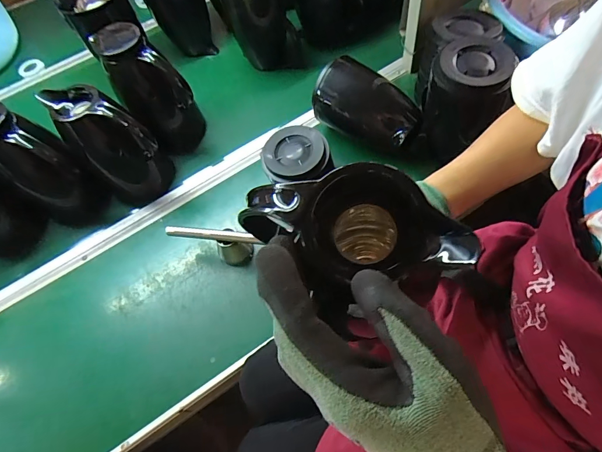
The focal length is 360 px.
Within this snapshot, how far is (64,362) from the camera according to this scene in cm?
63.6

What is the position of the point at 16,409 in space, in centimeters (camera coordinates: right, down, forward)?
(-45.9, 30.1, 61.0)

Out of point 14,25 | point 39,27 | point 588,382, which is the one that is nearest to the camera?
point 588,382

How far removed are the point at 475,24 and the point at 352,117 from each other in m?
0.29

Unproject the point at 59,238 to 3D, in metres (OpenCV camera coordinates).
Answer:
(-0.469, 0.030, 0.757)

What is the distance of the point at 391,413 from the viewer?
14.9 centimetres

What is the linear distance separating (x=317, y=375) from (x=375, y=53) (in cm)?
85.1

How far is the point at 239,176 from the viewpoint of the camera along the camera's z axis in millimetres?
759

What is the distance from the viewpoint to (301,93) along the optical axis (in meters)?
0.85

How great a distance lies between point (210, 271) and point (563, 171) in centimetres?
54.7

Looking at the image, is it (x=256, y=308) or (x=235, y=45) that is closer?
(x=256, y=308)

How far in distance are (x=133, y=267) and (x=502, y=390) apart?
0.63 meters

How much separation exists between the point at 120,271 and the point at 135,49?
0.38m

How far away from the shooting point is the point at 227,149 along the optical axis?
2.700 ft

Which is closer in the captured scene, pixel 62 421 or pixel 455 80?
pixel 455 80

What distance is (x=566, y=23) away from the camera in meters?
0.66

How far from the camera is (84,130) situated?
67.3cm

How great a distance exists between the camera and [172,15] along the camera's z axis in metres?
0.85

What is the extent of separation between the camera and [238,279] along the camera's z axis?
25.16 inches

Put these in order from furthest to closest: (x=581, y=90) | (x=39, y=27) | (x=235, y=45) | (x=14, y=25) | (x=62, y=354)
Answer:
(x=39, y=27) → (x=14, y=25) → (x=235, y=45) → (x=62, y=354) → (x=581, y=90)

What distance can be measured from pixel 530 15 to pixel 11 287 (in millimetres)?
1169

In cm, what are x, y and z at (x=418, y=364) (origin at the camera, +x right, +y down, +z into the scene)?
(5.3, 6.2, 15.2)

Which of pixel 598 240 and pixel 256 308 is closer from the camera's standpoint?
pixel 598 240
